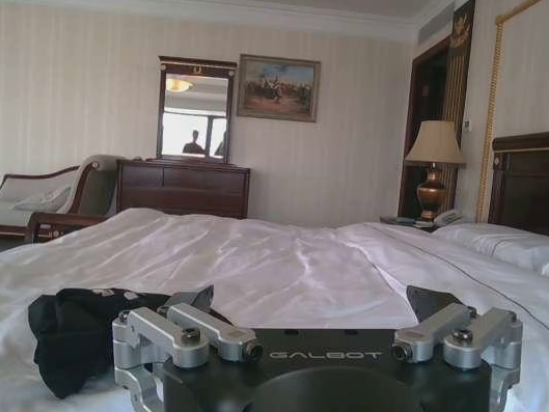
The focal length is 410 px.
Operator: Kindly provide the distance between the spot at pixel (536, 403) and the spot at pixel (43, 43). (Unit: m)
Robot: 4.363m
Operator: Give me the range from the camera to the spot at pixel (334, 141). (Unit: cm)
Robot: 393.9cm
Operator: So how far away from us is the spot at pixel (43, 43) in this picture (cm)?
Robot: 369.7cm
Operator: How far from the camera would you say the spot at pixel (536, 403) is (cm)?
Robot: 51.9cm
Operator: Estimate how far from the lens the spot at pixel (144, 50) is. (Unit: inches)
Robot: 148.0in
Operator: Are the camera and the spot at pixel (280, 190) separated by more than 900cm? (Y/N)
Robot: N
